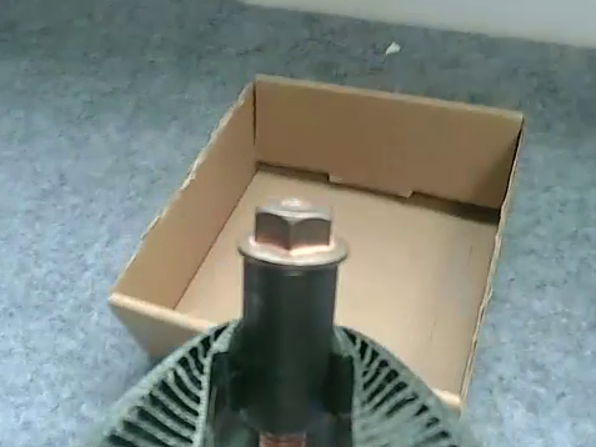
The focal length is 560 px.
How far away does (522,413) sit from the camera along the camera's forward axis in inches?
9.35

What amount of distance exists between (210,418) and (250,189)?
0.820 ft

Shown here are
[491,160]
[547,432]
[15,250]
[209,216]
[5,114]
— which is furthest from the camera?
[5,114]

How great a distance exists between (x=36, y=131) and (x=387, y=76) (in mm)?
249

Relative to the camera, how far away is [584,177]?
31.1 cm

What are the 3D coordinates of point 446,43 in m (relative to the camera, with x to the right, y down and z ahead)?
(0.108, -0.131, 0.407)

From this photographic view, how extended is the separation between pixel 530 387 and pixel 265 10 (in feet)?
1.17

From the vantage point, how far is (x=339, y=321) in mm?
276

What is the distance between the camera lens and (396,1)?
421mm

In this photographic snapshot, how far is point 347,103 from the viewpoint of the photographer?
0.30 m

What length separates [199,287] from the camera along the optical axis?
30.0cm

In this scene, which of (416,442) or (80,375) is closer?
(416,442)

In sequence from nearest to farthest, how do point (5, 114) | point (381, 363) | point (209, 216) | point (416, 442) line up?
1. point (416, 442)
2. point (381, 363)
3. point (209, 216)
4. point (5, 114)

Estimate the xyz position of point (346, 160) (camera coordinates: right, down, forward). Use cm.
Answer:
(2.8, -3.6, 32.1)

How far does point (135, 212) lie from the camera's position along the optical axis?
0.34m

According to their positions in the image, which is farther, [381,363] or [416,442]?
[381,363]

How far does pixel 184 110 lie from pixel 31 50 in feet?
0.55

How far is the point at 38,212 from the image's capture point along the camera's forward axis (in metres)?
0.35

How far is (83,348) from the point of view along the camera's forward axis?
290 mm

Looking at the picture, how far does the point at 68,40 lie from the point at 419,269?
14.15 inches

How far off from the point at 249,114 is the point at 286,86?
0.092 feet

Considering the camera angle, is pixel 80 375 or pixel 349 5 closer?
pixel 80 375

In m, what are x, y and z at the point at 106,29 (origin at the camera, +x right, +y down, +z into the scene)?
(-0.159, -0.162, 0.480)
